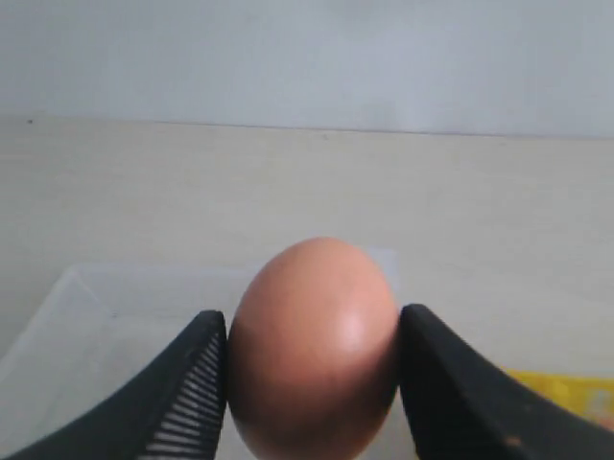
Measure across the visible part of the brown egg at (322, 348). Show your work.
Actual size ~ 3.7 cm
Edge pixels: (228, 348), (395, 348)
Apparent size = 395 - 228 = 167 px
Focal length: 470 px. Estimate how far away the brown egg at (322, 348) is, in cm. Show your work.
Depth = focal length * actual size / apparent size = 470 * 3.7 / 167 = 10.4 cm
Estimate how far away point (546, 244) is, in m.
0.338
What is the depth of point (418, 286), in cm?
34.0
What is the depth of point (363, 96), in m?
0.440
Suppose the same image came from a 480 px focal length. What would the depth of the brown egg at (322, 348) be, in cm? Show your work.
Depth = focal length * actual size / apparent size = 480 * 3.7 / 167 = 10.6 cm
